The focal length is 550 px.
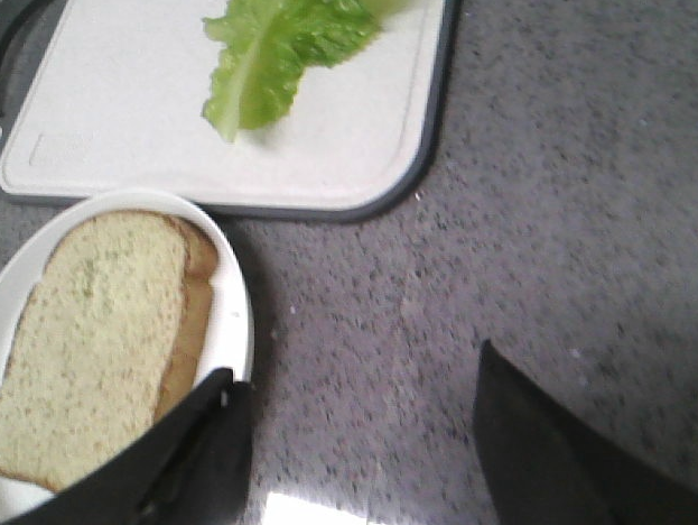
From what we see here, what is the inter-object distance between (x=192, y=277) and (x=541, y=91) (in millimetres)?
192

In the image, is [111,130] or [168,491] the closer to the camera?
[168,491]

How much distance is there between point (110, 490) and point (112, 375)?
0.210 meters

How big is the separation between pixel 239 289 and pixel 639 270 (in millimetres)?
175

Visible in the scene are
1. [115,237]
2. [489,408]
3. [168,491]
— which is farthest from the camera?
[115,237]

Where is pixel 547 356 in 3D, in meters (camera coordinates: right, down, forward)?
(0.079, 0.037, 0.221)

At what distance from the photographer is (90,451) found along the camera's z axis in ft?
0.840

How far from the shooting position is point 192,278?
0.897ft

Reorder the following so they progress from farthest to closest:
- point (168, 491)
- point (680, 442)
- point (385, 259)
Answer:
point (385, 259) → point (680, 442) → point (168, 491)

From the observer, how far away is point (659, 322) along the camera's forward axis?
0.692 ft

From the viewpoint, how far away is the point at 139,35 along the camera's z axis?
0.386 m

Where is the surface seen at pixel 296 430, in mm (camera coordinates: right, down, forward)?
(-23, 74, 247)

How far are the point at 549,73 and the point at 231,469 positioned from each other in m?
0.239

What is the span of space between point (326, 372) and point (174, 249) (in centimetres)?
10.0

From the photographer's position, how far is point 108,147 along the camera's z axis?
35.5 cm

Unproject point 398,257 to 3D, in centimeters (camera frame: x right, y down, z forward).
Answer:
(2.3, -0.2, 25.9)

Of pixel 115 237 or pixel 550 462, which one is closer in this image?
pixel 550 462

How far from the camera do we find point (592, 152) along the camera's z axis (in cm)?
24.4

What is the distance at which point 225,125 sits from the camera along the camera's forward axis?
0.967ft

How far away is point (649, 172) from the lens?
232 millimetres

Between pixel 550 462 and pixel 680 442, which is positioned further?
pixel 680 442

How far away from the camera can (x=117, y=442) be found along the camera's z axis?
0.252m
